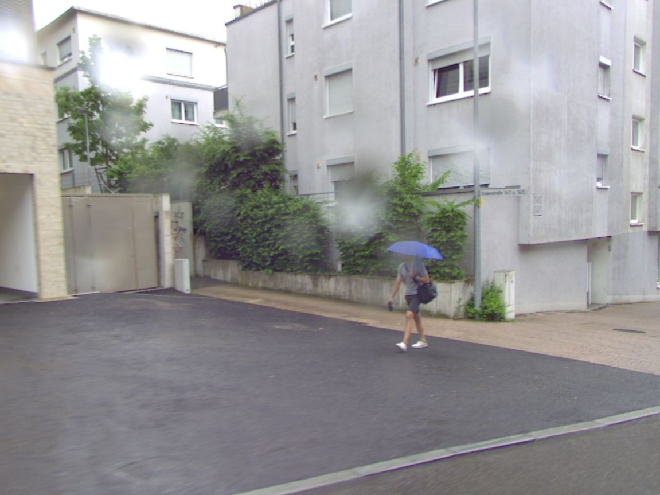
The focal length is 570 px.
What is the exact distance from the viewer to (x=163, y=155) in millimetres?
21338

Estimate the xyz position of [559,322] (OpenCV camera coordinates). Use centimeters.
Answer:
(528, 170, 1422)

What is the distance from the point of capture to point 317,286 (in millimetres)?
16140

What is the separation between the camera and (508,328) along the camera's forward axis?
40.9 feet

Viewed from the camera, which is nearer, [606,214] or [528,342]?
[528,342]

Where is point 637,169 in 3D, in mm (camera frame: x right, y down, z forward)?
(11136, -2720, 23139)

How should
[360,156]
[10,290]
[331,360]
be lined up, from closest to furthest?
[331,360] < [10,290] < [360,156]

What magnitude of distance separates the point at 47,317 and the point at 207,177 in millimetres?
10710

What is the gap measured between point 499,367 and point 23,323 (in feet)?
24.3

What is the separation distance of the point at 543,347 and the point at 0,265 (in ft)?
39.1

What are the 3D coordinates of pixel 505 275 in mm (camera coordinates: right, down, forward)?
(4089, 658, 14309)

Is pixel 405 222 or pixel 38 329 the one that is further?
pixel 405 222

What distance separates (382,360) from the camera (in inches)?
334

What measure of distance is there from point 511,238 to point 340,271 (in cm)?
447

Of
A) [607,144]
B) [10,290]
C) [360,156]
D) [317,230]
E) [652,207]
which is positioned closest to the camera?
[10,290]

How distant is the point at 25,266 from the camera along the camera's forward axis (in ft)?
38.8

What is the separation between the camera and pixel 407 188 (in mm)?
15125

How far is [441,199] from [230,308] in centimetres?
582

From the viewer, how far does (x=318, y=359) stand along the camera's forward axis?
801 cm

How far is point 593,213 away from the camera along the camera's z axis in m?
19.0

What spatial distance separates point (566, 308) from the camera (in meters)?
18.1

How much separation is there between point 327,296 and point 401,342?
646 cm

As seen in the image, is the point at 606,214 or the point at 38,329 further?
the point at 606,214
